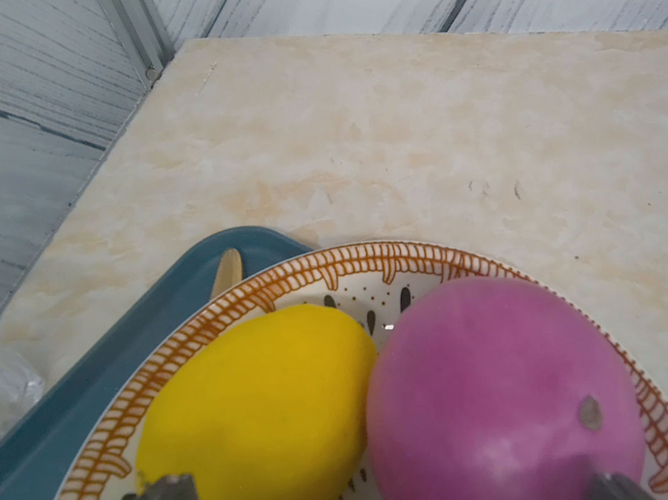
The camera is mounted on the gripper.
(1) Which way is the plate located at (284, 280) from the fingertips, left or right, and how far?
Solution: left 37 mm
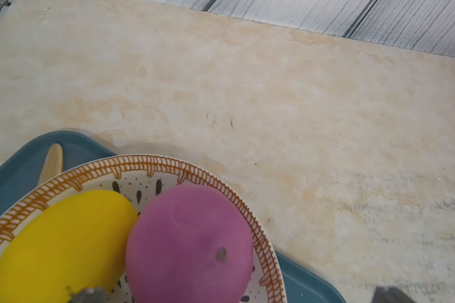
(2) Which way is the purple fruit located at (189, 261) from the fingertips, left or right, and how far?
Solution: left 20 mm
